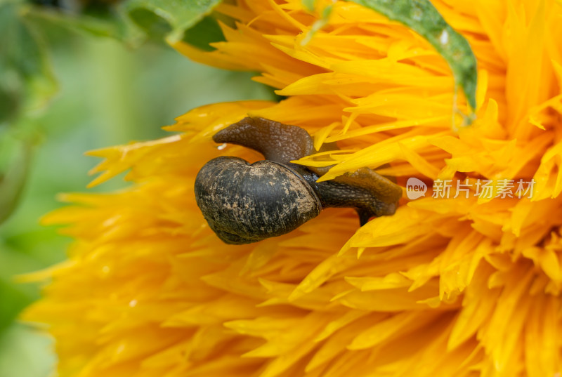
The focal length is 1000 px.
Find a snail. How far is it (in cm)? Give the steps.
Pixel: (280, 184)
Edge pixels: (196, 180), (401, 192)
Size in pixels = sqrt((401 - 196)^2 + (192 - 180)^2) = 205 px
Real size: about 4.4 cm
Distance from the camera = focal length * real size / size in pixels = 1000 * 4.4 / 205 = 21.5 cm
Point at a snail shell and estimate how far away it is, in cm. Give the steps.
Pixel: (253, 199)
Edge pixels: (196, 192), (321, 207)
Size in pixels = sqrt((321 - 196)^2 + (207 - 192)^2) = 126 px
Real size: about 2.7 cm
Distance from the camera = focal length * real size / size in pixels = 1000 * 2.7 / 126 = 21.4 cm
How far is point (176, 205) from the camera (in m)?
0.249
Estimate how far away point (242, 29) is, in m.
0.231
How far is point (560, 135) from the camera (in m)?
0.220
